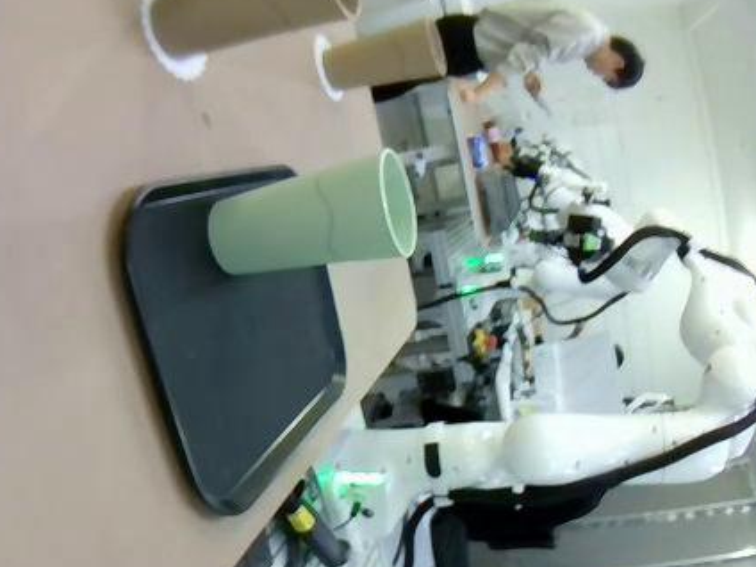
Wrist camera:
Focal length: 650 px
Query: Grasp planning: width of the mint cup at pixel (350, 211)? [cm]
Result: 7.1
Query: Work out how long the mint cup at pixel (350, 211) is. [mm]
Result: 173
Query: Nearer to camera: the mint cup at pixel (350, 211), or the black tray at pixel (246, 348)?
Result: mint cup
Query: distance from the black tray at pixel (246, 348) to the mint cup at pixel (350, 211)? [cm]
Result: 16.5
